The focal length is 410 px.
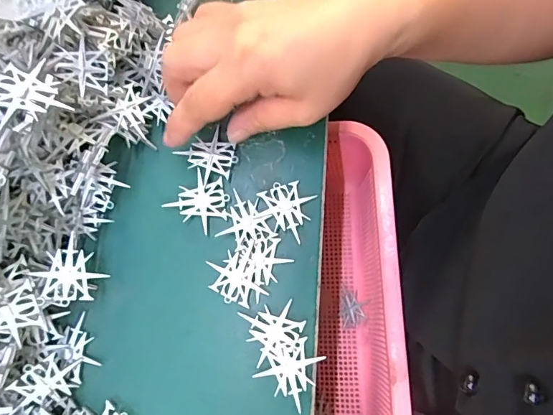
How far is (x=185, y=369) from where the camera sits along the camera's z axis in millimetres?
256

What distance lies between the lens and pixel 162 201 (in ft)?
0.88

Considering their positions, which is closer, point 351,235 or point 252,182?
point 252,182

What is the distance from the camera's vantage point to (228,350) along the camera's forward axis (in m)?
0.25

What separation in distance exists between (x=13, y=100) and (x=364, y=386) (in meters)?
0.34

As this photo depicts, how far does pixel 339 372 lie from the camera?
0.38m

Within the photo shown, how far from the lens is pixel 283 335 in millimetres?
247

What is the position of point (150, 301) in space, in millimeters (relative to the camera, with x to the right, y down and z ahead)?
(-80, 60, 266)

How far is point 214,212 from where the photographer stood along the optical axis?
266mm

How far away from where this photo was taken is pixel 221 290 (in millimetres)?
259

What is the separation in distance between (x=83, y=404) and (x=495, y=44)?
0.35 meters

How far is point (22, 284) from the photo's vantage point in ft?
0.76

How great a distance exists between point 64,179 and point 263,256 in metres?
0.13

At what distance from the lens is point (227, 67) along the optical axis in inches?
8.24

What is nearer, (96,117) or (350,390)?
(96,117)

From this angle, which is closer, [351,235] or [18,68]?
[18,68]

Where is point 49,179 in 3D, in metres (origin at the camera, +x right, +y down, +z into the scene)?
(-0.133, -0.017, 0.246)

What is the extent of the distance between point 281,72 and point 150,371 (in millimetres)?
194

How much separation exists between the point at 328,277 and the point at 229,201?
174 mm

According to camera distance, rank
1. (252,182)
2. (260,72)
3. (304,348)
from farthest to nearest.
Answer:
(252,182)
(304,348)
(260,72)

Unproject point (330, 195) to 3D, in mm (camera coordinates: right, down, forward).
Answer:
(54, -12, 413)

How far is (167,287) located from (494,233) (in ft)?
0.64

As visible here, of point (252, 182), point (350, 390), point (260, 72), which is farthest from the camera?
point (350, 390)
